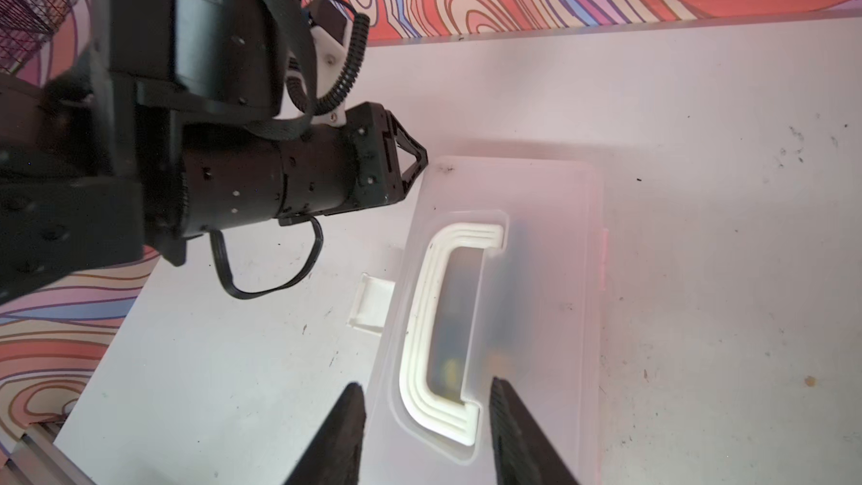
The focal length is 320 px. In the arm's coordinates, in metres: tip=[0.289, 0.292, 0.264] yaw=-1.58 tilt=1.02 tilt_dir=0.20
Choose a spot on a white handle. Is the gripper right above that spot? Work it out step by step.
White handle: at (447, 416)
Spot straight below the gripper: (502, 406)
Error right in the image ≈ -0.024 m
Error up in the image ≈ -0.006 m
Image right, in the arm's axes = (cos(yaw), sin(yaw)) = (cos(-1.58), sin(-1.58)) = (-0.009, -1.000)
Image up, in the arm's axes = (-sin(yaw), cos(yaw)) = (1.000, -0.009)
Move = error right · image right + error up · image up = -0.024 · (-0.009, -1.000) + (-0.006) · (1.000, -0.009) = (-0.006, 0.024) m
Goal = tip + move = (0.289, 0.292) + (-0.006, 0.024) = (0.283, 0.316) m
Length of the move = √((-0.006)² + 0.024²) = 0.025 m
Lined up (within 0.02 m)? 0.025 ≥ 0.02, so no
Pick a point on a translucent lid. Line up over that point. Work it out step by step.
Translucent lid: at (511, 325)
Spot straight below the gripper: (502, 406)
Error right in the image ≈ 0.024 m
Error up in the image ≈ 0.043 m
Image right, in the arm's axes = (cos(yaw), sin(yaw)) = (cos(-1.58), sin(-1.58)) = (-0.009, -1.000)
Image up, in the arm's axes = (-sin(yaw), cos(yaw)) = (1.000, -0.009)
Move = error right · image right + error up · image up = 0.024 · (-0.009, -1.000) + 0.043 · (1.000, -0.009) = (0.043, -0.024) m
Goal = tip + move = (0.289, 0.292) + (0.043, -0.024) = (0.332, 0.268) m
Length of the move = √(0.043² + (-0.024)²) = 0.049 m
Lined up before moving (within 0.02 m)? 0.049 ≥ 0.02, so no
